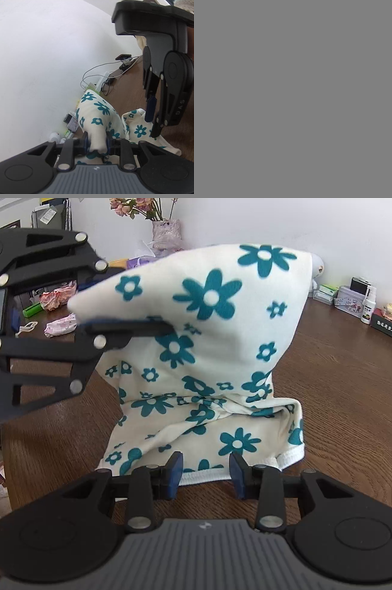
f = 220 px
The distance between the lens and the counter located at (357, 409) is 0.21 m.
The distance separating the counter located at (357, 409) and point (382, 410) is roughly 0.04 m.
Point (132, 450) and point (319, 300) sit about 0.60 m from each other.
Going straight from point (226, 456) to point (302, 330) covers 0.30 m.
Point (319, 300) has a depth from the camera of 0.51 m.
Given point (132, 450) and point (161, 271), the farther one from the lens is point (132, 450).
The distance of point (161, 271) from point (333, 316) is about 0.48 m.
